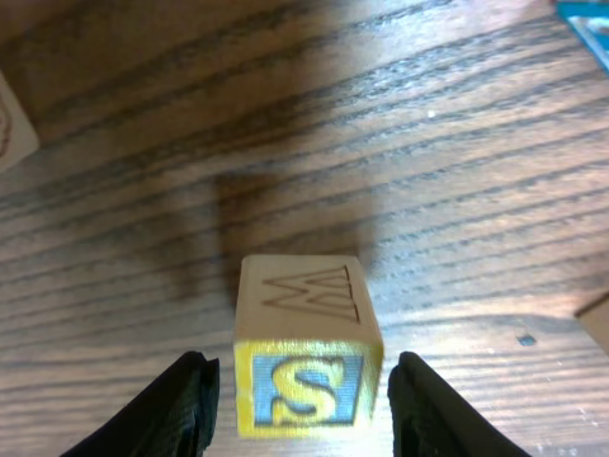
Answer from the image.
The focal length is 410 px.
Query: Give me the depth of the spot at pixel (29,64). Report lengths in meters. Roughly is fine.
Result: Maybe 0.08 m.
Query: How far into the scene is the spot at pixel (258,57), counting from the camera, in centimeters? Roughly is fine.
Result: It's about 8 cm away.
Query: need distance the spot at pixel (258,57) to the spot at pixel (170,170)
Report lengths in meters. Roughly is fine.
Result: Around 0.03 m.
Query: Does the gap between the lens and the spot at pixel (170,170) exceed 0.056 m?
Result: yes
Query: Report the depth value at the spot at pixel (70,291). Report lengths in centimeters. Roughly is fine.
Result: I'd say 11 cm.
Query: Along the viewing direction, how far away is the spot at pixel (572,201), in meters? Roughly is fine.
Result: Around 0.10 m.
